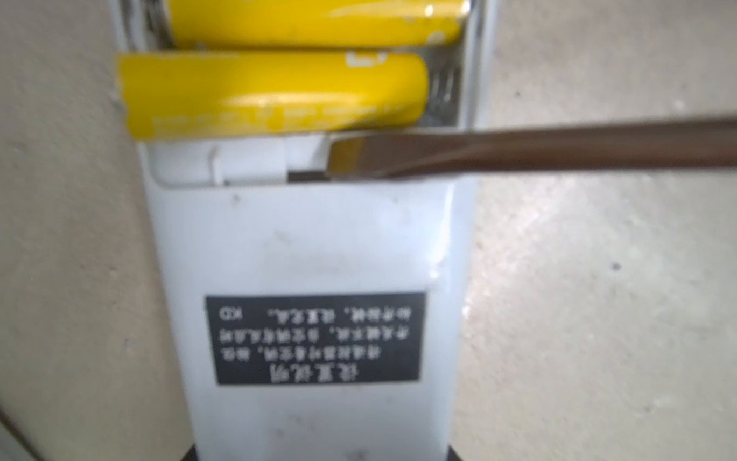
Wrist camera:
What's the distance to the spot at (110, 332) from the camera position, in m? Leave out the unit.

0.079

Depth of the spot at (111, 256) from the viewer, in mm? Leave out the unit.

74

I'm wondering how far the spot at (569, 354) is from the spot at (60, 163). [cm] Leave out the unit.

11.7

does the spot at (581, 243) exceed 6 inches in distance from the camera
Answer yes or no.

no

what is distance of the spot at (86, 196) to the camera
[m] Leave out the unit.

0.070

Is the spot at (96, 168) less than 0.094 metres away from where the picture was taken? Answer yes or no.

yes

